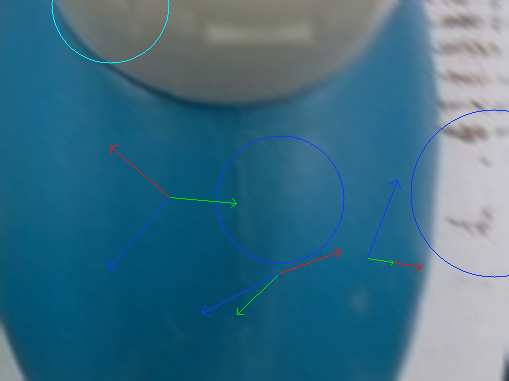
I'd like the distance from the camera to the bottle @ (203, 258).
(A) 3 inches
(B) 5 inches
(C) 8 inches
(A) 3 inches
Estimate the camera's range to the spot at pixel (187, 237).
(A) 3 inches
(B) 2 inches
(A) 3 inches
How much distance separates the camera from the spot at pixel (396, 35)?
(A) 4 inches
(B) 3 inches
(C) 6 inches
(B) 3 inches
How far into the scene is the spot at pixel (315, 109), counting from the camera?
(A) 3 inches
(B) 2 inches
(A) 3 inches
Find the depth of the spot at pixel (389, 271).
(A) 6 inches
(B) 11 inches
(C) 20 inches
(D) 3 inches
(D) 3 inches
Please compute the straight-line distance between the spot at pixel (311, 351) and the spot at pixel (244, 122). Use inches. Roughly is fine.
1 inch
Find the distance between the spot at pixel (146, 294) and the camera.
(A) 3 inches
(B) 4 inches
(A) 3 inches
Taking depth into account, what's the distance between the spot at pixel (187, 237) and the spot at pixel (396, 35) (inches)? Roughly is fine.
1 inch
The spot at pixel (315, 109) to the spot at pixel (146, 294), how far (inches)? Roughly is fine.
1 inch
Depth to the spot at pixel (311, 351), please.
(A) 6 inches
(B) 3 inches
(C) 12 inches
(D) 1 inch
(B) 3 inches
